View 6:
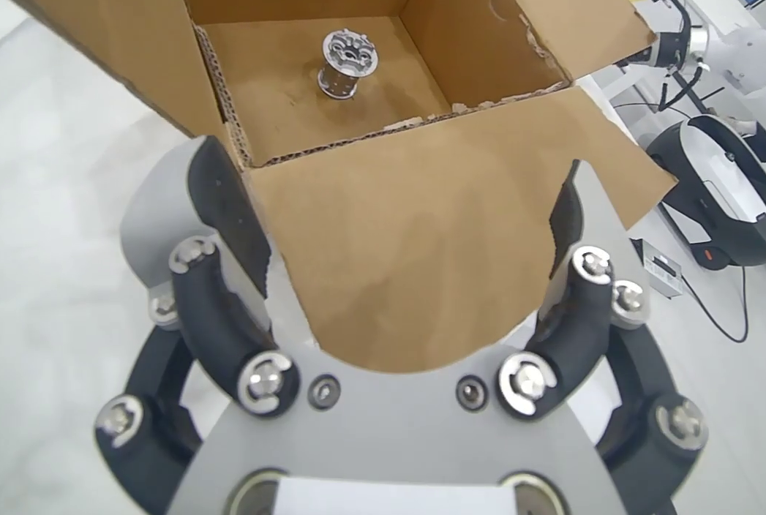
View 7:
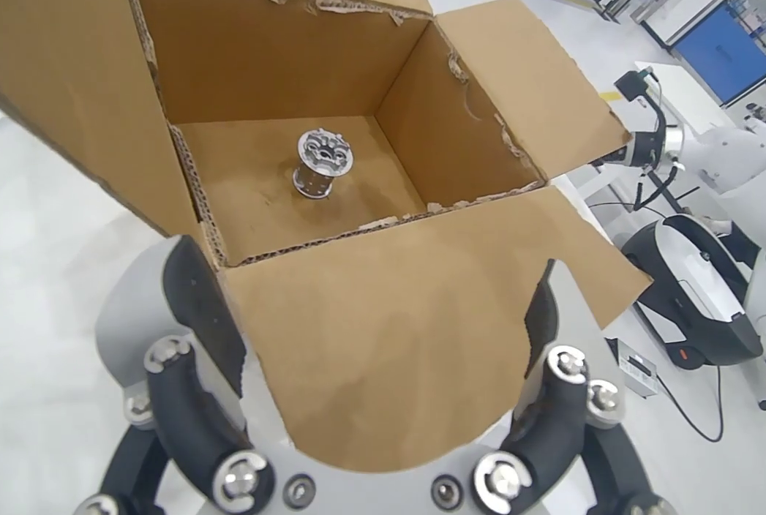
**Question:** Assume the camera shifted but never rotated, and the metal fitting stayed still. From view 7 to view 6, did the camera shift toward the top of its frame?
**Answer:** No.

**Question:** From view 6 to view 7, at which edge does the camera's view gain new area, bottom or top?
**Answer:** Top.

